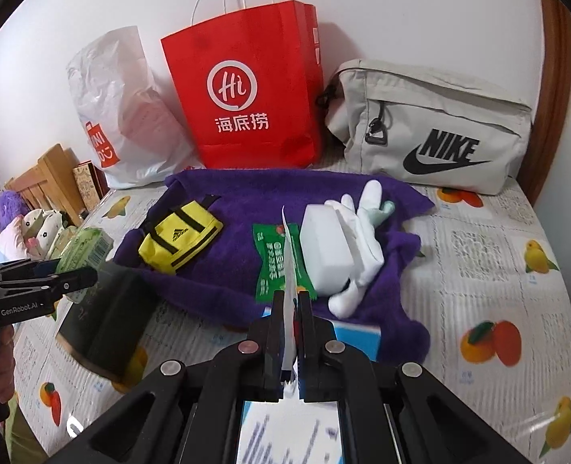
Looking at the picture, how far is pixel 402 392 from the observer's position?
0.171 feet

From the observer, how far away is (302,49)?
26.9 centimetres

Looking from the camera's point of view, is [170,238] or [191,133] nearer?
[170,238]

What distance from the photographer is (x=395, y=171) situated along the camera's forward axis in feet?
1.098

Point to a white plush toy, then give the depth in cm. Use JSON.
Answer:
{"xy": [368, 245], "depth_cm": 21.6}

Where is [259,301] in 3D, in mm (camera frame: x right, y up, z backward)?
(-23, -61, -212)

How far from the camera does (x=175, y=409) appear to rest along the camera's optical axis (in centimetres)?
4.8

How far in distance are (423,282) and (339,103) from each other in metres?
0.291

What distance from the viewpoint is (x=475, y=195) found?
1.027 feet

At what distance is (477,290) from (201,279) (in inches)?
12.52

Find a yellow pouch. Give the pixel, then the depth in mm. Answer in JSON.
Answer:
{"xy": [179, 237], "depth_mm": 298}

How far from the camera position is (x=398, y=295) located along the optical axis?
195 mm

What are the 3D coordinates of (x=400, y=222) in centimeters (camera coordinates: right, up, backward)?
(14.1, 1.2, -28.2)

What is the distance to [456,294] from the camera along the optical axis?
215 millimetres

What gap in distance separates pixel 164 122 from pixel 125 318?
0.350 metres

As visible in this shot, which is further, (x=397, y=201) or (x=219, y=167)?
(x=219, y=167)

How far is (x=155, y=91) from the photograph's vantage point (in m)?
0.392

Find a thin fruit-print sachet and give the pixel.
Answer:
(286, 251)

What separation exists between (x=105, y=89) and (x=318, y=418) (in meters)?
0.512

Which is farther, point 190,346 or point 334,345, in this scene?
point 190,346
